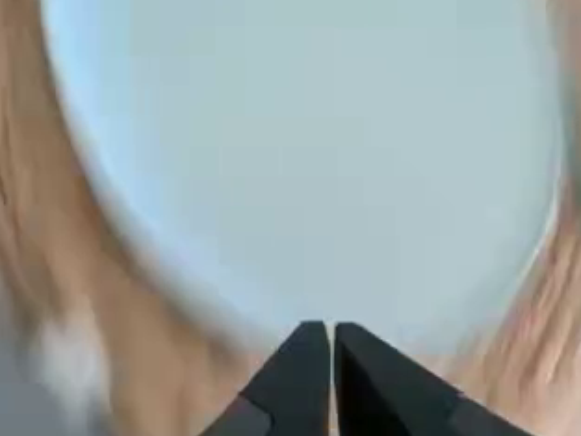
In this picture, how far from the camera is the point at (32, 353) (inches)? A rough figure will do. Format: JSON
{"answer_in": 8}
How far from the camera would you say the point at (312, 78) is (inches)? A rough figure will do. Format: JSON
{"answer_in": 11}
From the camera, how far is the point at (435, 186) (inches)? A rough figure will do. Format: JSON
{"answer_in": 12}
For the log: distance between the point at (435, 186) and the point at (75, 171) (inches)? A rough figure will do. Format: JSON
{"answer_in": 7}
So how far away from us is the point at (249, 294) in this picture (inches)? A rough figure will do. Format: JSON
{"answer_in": 9}
